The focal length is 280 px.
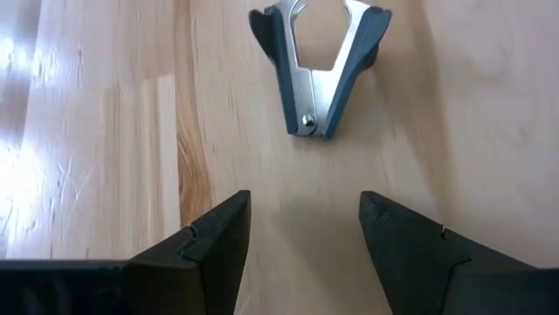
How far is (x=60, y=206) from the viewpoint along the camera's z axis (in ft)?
0.436

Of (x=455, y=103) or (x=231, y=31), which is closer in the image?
(x=455, y=103)

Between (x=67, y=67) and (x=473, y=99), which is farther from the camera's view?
(x=67, y=67)

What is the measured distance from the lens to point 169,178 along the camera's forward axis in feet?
0.419

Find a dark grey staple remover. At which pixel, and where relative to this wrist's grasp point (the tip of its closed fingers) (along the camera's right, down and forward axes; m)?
(325, 88), offset (0.006, -0.046, -0.004)

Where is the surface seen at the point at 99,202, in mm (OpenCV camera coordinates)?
(-85, 20, 130)

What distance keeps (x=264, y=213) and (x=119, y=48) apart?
120 mm

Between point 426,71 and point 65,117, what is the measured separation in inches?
6.98

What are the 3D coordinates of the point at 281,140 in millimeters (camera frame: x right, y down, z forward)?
(0, -9, 124)

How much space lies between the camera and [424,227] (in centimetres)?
7.4

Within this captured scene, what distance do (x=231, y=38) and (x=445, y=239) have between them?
0.127 metres

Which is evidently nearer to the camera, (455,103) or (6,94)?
(455,103)

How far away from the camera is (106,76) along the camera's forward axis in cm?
14.8

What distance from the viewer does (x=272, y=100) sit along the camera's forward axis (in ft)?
0.424

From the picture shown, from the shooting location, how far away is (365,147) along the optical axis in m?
0.117

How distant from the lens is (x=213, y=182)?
0.407ft

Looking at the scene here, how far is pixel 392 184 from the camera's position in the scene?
0.112 m

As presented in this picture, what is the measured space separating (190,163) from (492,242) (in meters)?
0.123
